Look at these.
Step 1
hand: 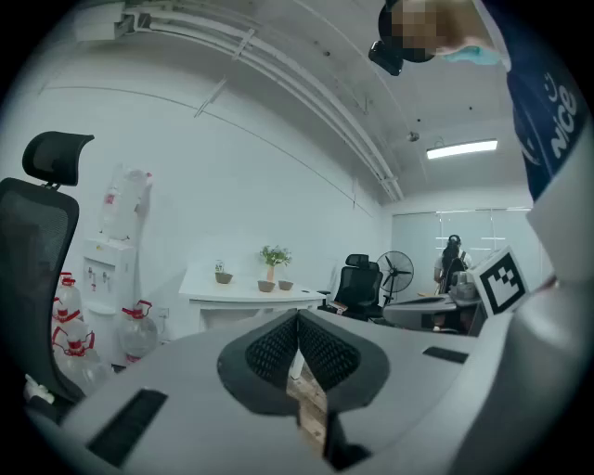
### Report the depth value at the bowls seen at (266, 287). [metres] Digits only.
0.79

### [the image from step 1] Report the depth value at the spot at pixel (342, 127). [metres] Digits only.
1.52

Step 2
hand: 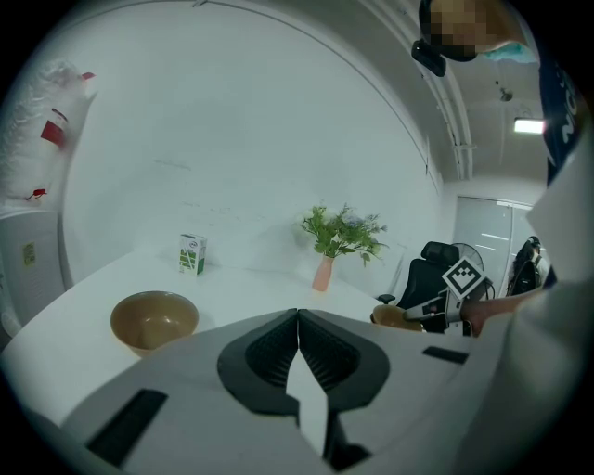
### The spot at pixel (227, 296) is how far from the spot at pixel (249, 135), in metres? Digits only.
0.52

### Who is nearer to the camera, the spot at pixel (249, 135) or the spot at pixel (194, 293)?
spot at pixel (194, 293)

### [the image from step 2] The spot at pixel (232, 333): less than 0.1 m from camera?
yep

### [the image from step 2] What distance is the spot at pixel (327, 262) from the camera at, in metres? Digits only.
0.49

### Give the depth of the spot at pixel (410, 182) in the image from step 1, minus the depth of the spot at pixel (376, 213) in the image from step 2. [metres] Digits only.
1.98

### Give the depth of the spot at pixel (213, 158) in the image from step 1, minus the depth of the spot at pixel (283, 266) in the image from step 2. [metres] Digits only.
0.44

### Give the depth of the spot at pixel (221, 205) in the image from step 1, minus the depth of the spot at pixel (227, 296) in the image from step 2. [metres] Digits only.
0.78

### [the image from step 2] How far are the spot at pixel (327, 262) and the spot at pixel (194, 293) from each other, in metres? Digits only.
0.41

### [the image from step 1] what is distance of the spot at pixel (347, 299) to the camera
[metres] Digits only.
1.74

